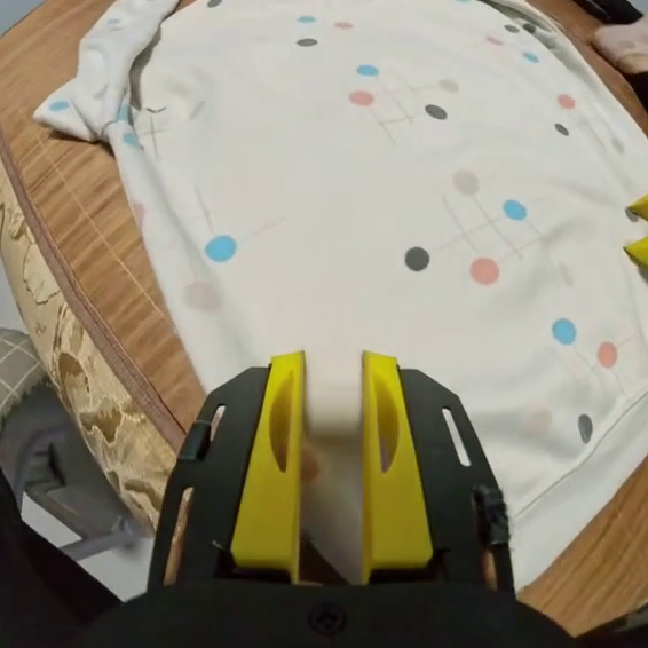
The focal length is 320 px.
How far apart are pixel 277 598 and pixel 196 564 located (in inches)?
0.88

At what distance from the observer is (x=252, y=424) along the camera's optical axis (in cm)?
9.2

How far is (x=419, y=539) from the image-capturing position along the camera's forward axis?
2.35 inches

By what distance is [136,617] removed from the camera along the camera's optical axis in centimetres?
3.7

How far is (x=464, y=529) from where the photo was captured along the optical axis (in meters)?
0.060

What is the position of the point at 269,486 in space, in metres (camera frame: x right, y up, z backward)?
(-0.014, -0.040, -0.074)

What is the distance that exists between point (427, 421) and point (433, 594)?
53 millimetres

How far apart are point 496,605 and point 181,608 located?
5.8 centimetres

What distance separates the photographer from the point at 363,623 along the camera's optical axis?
0.039 m

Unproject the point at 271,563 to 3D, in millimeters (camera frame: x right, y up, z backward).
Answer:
(-12, -50, -56)

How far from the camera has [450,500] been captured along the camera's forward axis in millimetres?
68

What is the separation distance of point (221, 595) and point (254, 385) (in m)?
0.070

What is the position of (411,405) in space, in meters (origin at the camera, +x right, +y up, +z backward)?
(0.028, -0.025, -0.097)

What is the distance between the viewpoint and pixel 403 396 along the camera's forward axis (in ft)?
0.330

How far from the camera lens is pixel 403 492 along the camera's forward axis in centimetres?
7.1

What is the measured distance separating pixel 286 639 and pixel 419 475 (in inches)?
2.03

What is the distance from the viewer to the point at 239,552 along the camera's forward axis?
0.057 meters
